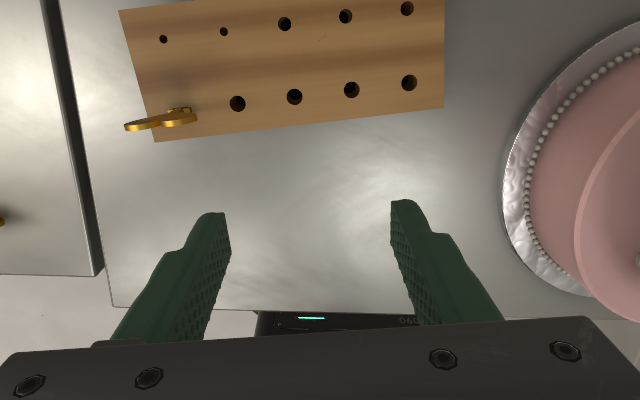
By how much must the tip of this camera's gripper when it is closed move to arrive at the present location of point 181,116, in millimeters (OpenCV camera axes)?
(-96, -72, 123)

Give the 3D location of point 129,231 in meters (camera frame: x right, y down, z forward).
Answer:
(-0.200, 0.033, 0.415)

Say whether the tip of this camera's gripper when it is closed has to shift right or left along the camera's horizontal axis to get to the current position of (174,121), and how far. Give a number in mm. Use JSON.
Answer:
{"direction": "left", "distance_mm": 97}

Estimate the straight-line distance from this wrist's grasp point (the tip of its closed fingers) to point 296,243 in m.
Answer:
0.265

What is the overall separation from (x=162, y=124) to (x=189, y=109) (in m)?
0.052

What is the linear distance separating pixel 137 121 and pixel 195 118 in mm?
44

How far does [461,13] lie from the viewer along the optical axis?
0.344 metres

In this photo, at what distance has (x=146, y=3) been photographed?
33.5 centimetres

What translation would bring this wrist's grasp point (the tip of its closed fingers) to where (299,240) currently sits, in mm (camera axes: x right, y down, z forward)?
(-18, 32, 261)

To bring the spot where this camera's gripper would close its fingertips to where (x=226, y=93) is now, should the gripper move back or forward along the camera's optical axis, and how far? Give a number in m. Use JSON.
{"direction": "forward", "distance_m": 0.164}

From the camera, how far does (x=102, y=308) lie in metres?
1.347

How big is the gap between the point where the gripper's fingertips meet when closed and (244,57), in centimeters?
20.7

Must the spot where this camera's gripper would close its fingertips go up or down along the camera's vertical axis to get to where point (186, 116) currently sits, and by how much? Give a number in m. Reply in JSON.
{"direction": "up", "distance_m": 0.071}

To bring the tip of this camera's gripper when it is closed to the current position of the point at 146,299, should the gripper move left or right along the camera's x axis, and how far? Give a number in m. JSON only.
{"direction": "left", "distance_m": 0.043}

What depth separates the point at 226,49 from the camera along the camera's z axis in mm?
315

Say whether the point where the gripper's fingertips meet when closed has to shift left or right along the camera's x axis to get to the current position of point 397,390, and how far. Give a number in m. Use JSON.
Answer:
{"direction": "right", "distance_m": 0.017}

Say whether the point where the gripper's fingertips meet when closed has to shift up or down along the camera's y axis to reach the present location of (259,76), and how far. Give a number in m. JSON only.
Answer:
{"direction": "up", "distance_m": 0.112}

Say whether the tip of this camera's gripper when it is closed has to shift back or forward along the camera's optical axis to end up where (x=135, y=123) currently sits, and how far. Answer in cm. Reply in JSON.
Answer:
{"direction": "forward", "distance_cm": 11.7}

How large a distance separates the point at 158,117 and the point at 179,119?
3.1cm

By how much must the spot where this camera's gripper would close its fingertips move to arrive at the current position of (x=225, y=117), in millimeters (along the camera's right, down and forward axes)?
(-76, -81, 172)
